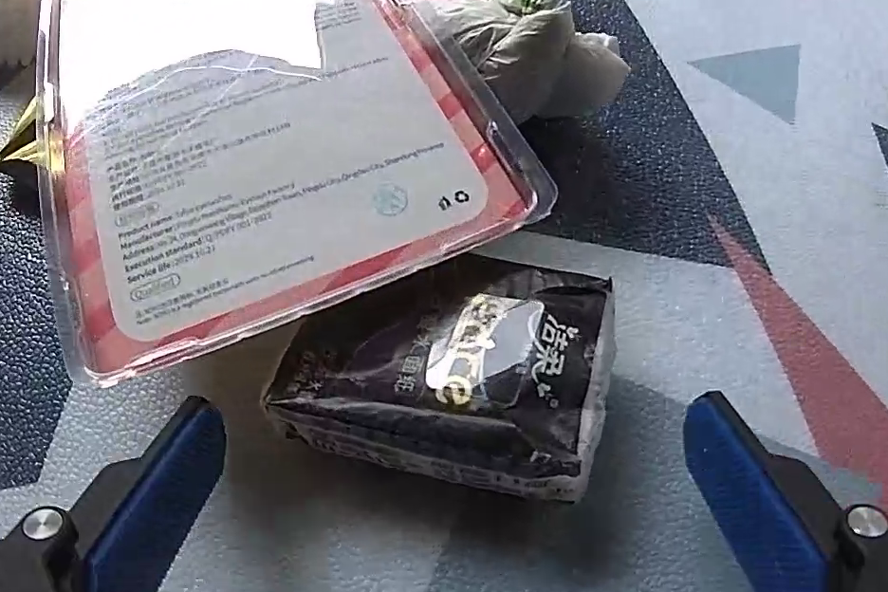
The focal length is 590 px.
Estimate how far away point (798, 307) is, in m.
0.148
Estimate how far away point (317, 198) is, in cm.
12.3
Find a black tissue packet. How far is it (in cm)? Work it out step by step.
Location: (470, 371)
Edges: (295, 336), (603, 395)
Span in pixels = √((603 − 295)² + (395 − 336)²) = 314 px
True span ≈ 6.3 cm
Distance from the camera = focal length × true span / span in pixels = 590 × 6.3 / 314 = 11.8 cm
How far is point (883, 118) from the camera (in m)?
0.200
